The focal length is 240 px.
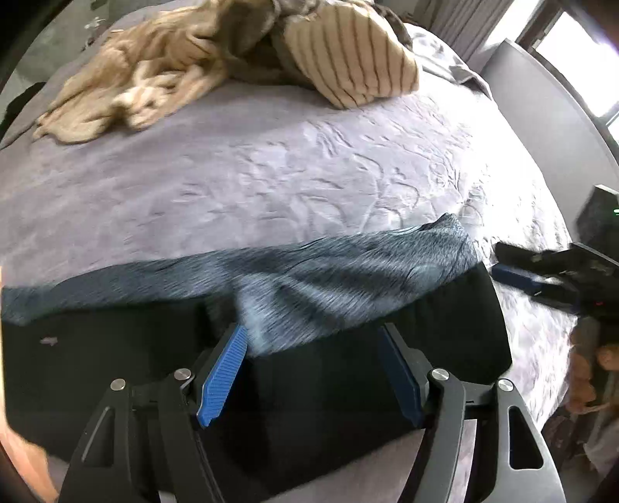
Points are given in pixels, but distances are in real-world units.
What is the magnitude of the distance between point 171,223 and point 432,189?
0.900ft

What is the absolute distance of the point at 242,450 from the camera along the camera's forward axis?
12.2cm

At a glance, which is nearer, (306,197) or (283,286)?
(283,286)

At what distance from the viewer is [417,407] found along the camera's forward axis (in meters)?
0.061

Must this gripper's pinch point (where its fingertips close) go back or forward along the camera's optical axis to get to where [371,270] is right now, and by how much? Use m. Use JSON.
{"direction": "forward", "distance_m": 0.048}

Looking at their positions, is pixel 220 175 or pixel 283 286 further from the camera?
pixel 220 175

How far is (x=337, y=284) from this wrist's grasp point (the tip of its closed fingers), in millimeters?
52

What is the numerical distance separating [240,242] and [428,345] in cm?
17.1

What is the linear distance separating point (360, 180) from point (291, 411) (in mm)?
206

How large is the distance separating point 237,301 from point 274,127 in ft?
0.646

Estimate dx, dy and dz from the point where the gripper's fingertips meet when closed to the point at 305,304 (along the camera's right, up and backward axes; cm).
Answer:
(-0.4, 0.7, -3.4)

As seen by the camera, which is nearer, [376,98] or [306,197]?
[306,197]

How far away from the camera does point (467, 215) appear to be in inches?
9.90

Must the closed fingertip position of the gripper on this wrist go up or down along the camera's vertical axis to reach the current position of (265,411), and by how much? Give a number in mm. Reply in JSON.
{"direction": "down", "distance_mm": 57}

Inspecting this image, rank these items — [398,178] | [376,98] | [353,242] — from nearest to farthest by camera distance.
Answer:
[353,242] → [398,178] → [376,98]

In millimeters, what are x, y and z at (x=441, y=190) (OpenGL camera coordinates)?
(154, 88, -245)

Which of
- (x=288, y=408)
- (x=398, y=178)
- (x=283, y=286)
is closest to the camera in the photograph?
(x=288, y=408)

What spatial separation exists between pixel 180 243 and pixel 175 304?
56mm

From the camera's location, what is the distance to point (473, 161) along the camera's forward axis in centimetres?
28.9

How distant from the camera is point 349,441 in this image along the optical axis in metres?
0.127

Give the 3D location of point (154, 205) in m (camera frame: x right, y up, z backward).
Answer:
(-0.148, 0.055, -0.185)

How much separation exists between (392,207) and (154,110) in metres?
0.322

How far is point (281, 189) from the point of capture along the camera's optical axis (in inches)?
8.28

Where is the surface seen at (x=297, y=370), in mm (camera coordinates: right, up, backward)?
(-9, -71, -149)

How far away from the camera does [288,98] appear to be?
27.0cm

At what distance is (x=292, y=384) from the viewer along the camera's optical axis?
0.466 feet

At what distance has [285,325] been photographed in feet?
0.522
